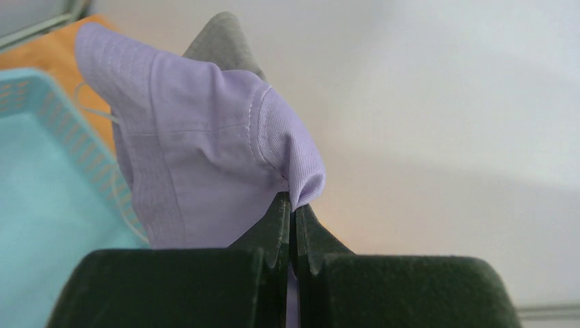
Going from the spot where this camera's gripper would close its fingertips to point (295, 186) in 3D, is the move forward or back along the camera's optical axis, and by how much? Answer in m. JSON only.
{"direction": "back", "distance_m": 0.028}

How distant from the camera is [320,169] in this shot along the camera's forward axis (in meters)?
0.127

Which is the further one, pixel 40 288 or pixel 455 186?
pixel 455 186

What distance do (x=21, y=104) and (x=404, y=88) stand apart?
52.4cm

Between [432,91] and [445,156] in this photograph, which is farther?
[445,156]

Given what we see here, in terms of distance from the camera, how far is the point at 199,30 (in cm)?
48.8

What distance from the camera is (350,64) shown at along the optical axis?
46.6 centimetres

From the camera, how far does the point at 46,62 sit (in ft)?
1.378

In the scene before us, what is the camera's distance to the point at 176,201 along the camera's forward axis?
16.8cm

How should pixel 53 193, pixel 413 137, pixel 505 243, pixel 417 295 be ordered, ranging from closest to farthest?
1. pixel 417 295
2. pixel 53 193
3. pixel 413 137
4. pixel 505 243

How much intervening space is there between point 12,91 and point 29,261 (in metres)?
0.193

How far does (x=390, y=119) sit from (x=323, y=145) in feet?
0.459

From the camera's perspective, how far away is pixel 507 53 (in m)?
0.405

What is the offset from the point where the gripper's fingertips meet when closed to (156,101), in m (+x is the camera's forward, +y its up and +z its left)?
(0.005, 0.053, 0.072)

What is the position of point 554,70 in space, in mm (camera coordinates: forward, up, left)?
(405, 135, -360)

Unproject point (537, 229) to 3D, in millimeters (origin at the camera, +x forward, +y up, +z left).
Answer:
(606, -131, -505)

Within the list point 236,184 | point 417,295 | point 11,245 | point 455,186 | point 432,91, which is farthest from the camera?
point 455,186

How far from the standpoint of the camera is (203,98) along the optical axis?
0.151 meters

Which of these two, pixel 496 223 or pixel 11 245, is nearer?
pixel 11 245

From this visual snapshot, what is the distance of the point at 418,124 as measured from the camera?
1.670 ft

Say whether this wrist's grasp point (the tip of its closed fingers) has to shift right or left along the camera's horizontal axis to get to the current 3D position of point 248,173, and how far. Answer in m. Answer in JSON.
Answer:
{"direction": "left", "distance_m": 0.023}

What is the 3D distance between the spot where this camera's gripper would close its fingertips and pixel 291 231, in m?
0.048

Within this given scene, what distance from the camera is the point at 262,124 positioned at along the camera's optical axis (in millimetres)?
138

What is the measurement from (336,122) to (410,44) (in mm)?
178

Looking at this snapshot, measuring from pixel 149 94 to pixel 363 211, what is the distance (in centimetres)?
60.7

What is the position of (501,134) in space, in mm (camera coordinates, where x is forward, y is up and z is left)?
(486, 53, -343)

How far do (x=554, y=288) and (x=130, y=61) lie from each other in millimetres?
984
